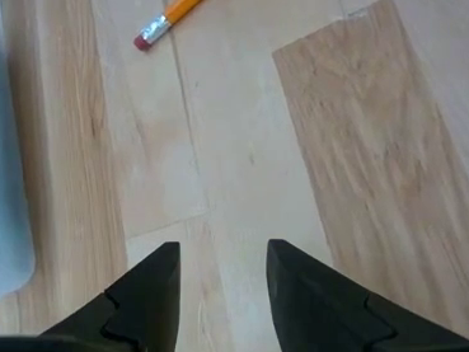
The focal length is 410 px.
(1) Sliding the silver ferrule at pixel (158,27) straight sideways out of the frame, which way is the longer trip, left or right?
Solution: right
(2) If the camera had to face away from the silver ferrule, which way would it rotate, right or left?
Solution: right
